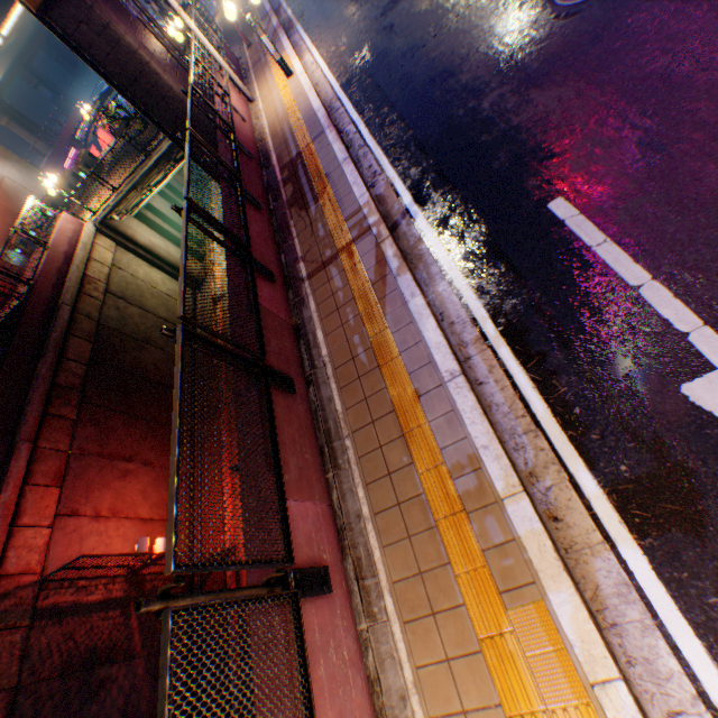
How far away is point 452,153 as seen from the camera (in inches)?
238

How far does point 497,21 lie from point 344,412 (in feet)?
25.7

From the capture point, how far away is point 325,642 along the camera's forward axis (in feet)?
10.7

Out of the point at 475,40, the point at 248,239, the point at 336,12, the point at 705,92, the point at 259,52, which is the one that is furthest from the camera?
the point at 259,52

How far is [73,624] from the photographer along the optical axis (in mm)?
9898

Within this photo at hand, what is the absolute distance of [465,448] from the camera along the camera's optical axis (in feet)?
12.6

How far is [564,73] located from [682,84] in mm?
1657

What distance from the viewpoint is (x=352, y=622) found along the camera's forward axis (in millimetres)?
3668

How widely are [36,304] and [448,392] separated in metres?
16.7

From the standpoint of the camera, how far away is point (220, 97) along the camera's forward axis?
9.60 m

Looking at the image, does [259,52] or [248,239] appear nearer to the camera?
[248,239]

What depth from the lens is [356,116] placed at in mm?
8289

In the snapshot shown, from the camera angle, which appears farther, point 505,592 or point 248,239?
point 248,239

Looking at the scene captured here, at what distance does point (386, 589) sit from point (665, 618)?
231cm

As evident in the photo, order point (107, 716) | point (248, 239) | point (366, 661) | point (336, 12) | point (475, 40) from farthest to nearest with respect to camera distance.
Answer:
point (336, 12) → point (107, 716) → point (475, 40) → point (248, 239) → point (366, 661)

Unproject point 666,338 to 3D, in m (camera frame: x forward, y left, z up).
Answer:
(3.42, -2.93, 0.20)

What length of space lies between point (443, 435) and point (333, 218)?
473 centimetres

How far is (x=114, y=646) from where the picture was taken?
10391mm

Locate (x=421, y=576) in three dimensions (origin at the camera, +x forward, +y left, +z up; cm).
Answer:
(358, -62, -217)

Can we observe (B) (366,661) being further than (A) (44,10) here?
No

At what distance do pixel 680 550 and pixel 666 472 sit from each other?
1.93 ft

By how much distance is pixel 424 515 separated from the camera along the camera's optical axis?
12.4 feet

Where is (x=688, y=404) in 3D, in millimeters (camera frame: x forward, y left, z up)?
(3148, -2888, -398)
